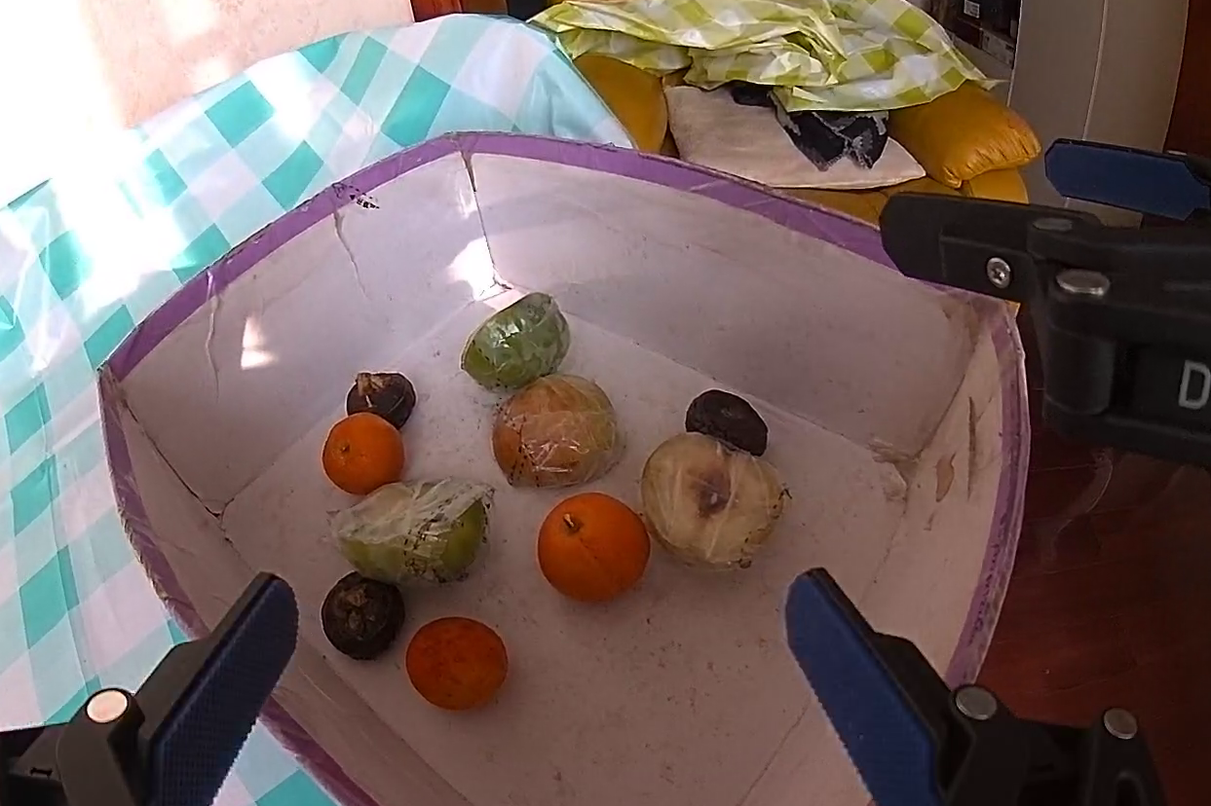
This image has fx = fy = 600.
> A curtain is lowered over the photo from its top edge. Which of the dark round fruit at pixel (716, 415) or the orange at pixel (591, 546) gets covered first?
The dark round fruit
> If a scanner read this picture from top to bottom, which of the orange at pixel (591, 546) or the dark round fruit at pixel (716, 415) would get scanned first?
The dark round fruit
